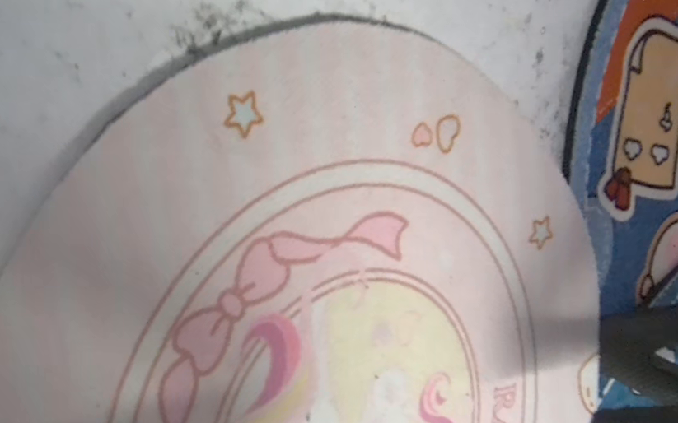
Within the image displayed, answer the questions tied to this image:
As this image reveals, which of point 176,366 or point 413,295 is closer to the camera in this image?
point 176,366

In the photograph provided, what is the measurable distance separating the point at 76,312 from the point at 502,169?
11.2 cm

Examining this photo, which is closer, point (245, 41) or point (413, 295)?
point (245, 41)

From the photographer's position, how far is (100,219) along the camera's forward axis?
0.09m

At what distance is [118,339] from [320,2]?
0.07 meters

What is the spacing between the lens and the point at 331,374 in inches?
4.94

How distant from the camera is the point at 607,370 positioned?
19.3 cm

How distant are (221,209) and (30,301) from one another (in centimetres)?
3.9

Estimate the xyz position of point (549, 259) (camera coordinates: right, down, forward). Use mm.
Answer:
(55, 14, 173)

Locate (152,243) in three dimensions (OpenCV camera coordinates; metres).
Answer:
(-0.034, 0.005, 0.097)

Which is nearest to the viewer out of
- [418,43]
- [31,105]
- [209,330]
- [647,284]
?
[31,105]

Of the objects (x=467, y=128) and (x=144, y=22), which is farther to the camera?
(x=467, y=128)

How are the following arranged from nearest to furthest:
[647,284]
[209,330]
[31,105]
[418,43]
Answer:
[31,105] → [209,330] → [418,43] → [647,284]

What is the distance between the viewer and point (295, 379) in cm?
11.9

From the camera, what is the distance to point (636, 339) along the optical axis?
18.8 centimetres

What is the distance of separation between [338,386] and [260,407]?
0.02 meters

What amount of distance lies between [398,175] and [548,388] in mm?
84

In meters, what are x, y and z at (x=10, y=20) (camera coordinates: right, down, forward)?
(-0.051, -0.029, 0.081)

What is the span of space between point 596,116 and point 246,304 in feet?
0.39

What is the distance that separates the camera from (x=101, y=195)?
90mm

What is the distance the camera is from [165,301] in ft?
0.32

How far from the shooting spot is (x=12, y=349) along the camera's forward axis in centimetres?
8.1

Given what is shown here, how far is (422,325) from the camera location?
14.3 cm
